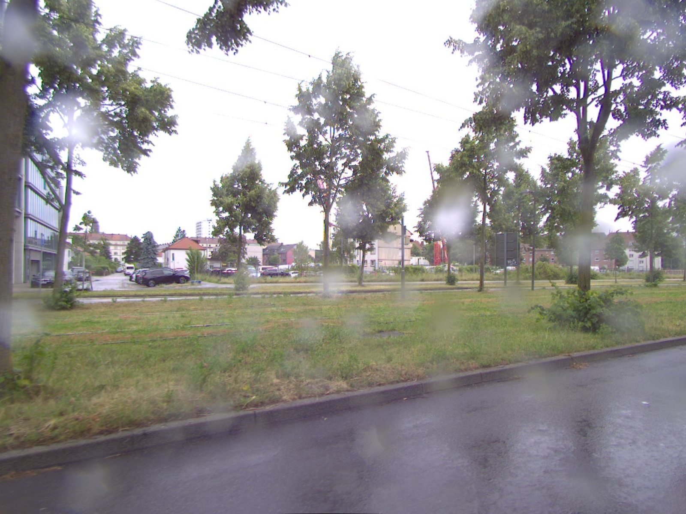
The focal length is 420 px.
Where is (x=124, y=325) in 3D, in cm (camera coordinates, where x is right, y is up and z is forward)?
(-423, -127, 802)

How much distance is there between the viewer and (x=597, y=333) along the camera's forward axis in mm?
7504

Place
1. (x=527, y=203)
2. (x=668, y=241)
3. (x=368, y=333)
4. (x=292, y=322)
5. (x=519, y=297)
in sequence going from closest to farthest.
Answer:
(x=368, y=333) < (x=292, y=322) < (x=519, y=297) < (x=527, y=203) < (x=668, y=241)

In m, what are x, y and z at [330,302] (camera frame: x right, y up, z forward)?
(-0.41, -1.43, 13.73)

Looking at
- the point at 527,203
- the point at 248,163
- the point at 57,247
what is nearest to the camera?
the point at 57,247

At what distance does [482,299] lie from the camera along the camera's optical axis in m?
15.2

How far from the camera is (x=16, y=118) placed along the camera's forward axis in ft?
12.7

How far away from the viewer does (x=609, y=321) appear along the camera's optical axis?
28.1 ft

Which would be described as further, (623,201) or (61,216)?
(623,201)

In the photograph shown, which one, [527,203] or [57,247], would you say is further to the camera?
[527,203]

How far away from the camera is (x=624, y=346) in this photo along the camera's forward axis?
7338 mm

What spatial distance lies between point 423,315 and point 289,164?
12524mm

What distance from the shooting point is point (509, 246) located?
3956 cm

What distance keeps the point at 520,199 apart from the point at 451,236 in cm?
852

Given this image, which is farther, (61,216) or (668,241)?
(668,241)

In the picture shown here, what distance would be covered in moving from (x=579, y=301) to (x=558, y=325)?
2.68ft

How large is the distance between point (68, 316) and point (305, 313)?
5186mm

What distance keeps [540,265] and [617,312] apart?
60626 millimetres

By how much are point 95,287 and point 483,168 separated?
22.4 m

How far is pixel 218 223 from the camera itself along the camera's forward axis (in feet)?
97.9

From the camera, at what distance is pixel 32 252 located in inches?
1996

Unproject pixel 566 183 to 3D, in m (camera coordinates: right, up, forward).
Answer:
(14.59, 4.59, 28.04)

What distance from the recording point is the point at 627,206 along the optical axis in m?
35.9
